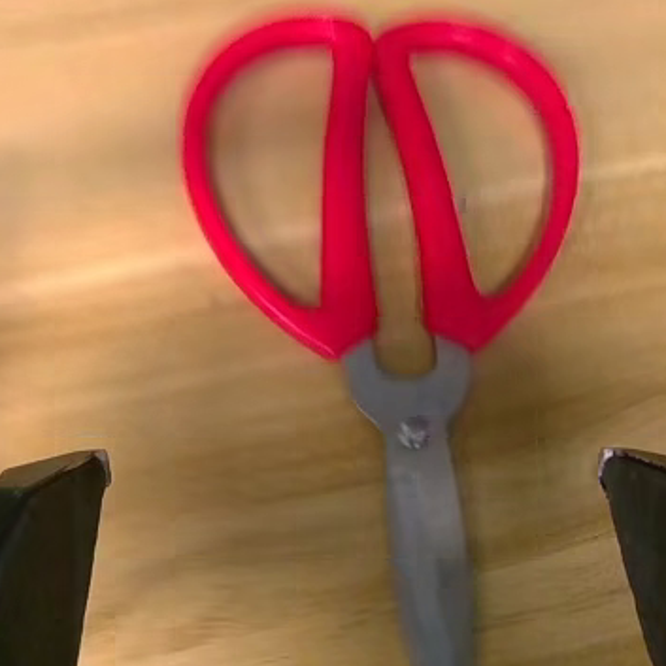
<question>How is the red-handled scissors positioned relative to the camera? Give its x, y, z in centimeters, where the axes are x forward, y left, z up.</question>
<answer>(15.5, -2.4, 0.0)</answer>
<question>Taking the camera as the origin, where is the red handle? Express it as x, y, z in centimeters along x forward, y left, z up.</question>
<answer>(16.0, -0.7, 1.8)</answer>
